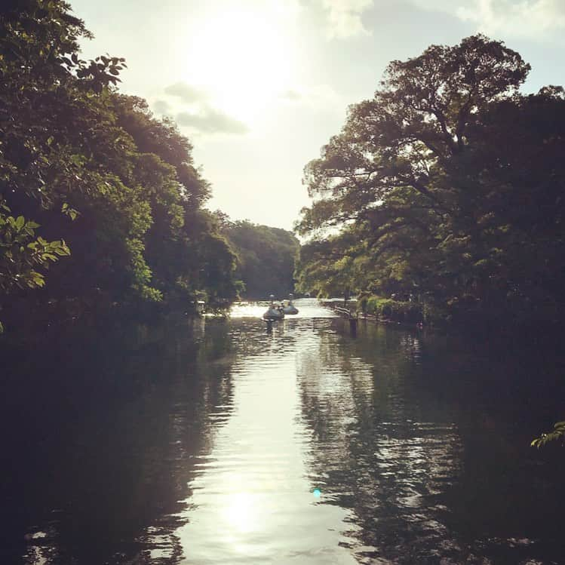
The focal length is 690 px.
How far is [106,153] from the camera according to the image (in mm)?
28094

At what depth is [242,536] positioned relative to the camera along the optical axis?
10.6 m

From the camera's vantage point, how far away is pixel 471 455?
15.9 m

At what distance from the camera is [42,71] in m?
16.3

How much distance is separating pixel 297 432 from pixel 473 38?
113 feet

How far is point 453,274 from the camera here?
4472 centimetres

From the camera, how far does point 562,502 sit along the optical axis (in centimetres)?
1236

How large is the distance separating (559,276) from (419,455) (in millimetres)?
22057

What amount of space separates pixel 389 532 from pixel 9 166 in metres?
9.52

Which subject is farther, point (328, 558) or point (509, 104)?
point (509, 104)

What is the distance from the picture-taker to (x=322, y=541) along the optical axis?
10.4 metres

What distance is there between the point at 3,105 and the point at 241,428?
33.8ft

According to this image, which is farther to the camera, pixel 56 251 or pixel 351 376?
pixel 351 376

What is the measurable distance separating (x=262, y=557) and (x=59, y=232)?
2558 centimetres

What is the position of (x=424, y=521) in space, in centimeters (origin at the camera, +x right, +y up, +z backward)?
(234, -394, -1133)

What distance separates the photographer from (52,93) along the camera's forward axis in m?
22.0

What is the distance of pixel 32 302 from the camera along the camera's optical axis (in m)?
31.0

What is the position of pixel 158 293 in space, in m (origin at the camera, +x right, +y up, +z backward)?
(-8.40, -0.76, -46.38)

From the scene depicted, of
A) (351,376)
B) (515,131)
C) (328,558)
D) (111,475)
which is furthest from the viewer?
(515,131)

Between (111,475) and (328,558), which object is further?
(111,475)

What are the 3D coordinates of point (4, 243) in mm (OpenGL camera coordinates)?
(-4177, 589, -10312)

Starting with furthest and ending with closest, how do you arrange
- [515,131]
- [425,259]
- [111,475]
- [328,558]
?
[425,259]
[515,131]
[111,475]
[328,558]

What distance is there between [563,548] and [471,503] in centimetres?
219
